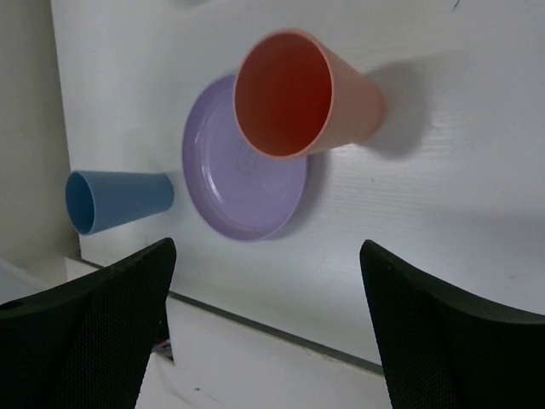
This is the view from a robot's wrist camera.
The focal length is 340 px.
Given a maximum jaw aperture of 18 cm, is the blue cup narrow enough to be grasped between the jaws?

Yes.

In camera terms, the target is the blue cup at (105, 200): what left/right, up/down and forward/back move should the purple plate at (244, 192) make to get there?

Left 17.6 cm, then down 1.1 cm, then back 0.8 cm.

